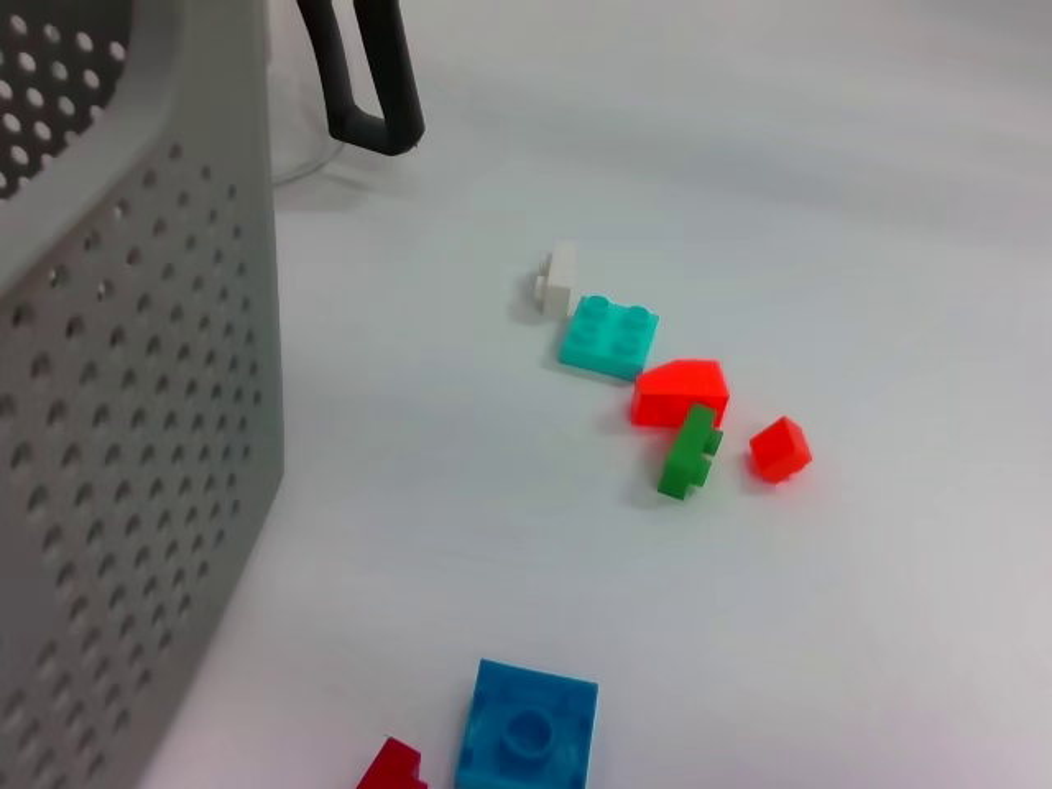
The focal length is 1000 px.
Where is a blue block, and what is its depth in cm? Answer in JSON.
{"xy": [526, 733], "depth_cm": 25.1}
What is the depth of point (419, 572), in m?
0.295
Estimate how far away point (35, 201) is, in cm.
14.4
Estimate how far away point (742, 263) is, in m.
0.422
